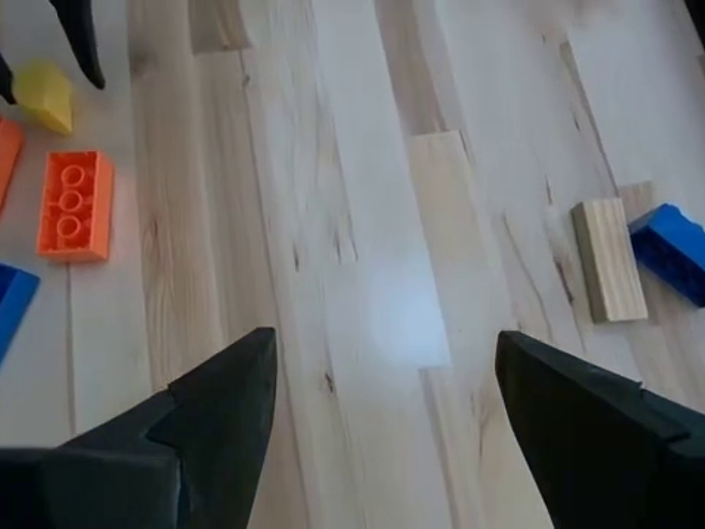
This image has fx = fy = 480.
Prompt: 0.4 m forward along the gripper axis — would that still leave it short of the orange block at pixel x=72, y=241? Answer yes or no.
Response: no

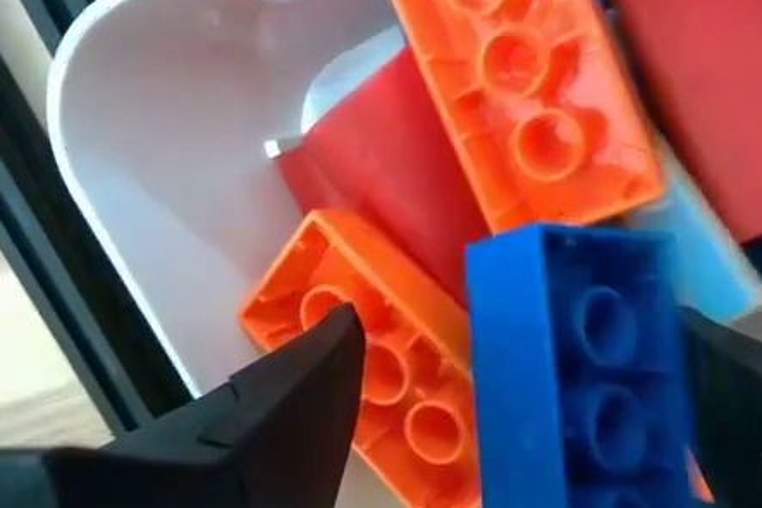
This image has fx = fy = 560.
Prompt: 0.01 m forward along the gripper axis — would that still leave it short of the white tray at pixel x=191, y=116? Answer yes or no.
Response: yes

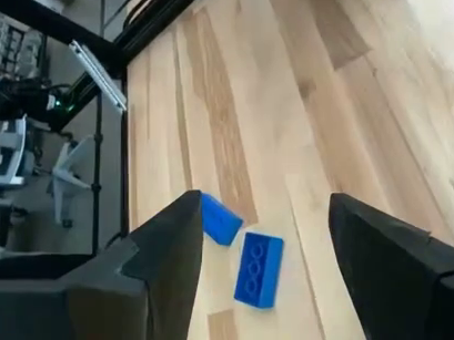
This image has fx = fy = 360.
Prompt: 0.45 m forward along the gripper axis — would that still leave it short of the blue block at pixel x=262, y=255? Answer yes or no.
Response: no

